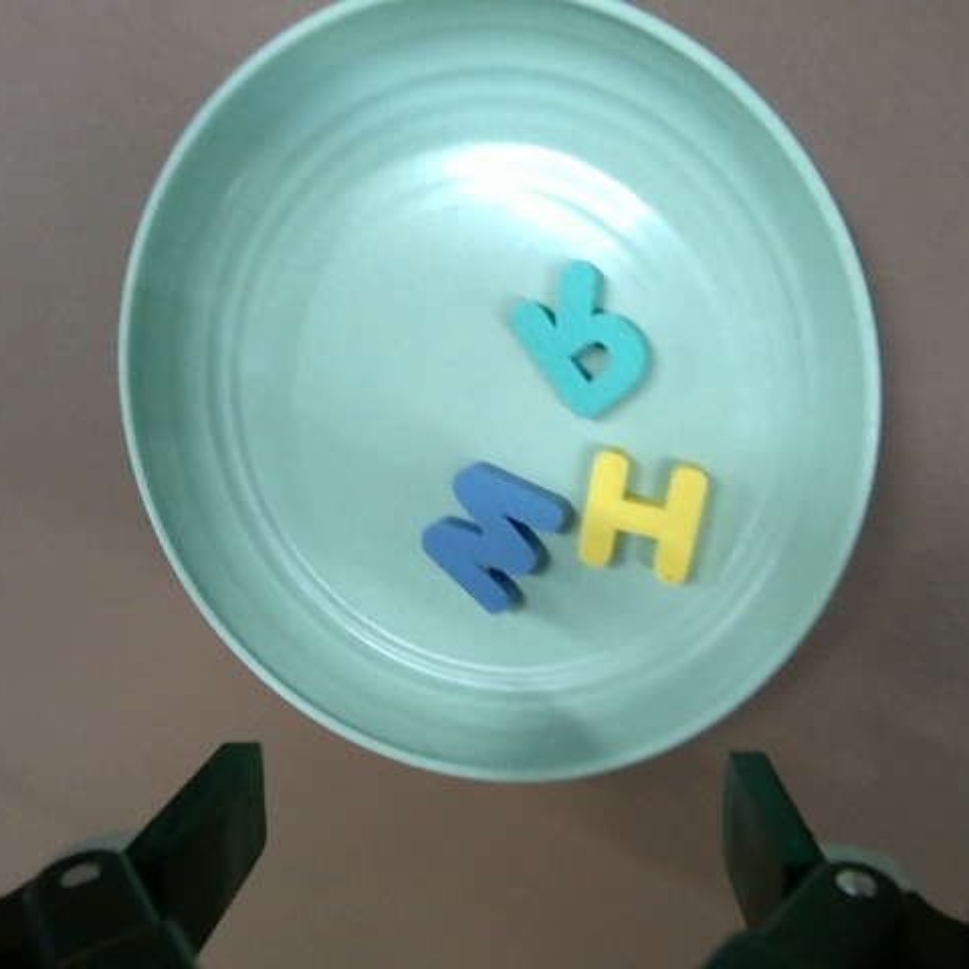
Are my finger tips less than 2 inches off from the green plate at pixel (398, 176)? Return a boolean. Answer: False
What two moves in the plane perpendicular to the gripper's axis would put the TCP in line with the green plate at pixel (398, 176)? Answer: 1.1 inches to the left, 5.6 inches up
